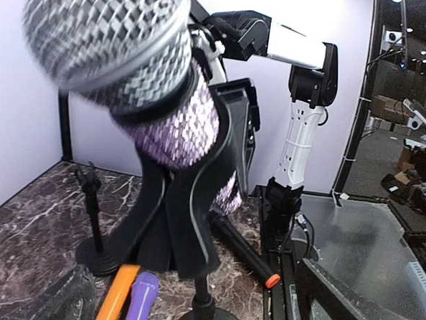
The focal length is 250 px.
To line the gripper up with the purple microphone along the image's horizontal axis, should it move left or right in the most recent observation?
left
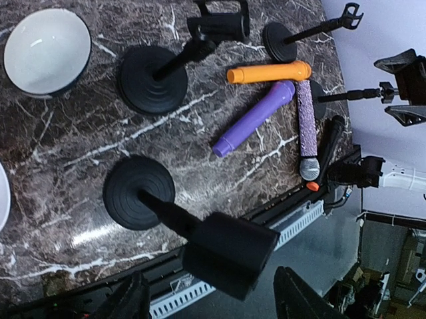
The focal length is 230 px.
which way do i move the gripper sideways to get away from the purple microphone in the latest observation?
left
